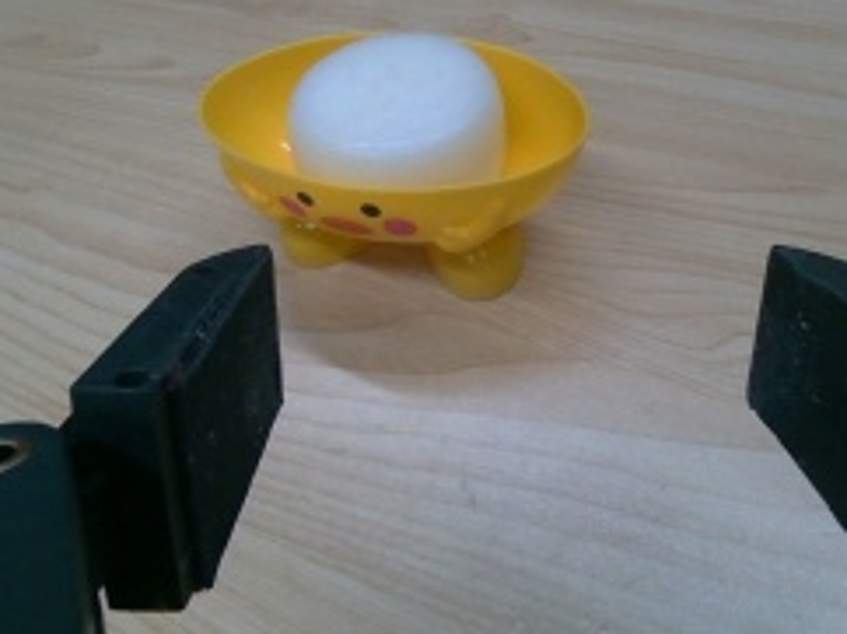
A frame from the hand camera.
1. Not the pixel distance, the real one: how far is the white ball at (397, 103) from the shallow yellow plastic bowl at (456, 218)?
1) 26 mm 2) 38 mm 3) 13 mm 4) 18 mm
2
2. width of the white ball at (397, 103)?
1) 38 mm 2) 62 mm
2
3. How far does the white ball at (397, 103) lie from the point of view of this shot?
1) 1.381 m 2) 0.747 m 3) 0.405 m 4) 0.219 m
4
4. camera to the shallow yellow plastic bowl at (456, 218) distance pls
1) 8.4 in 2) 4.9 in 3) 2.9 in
1
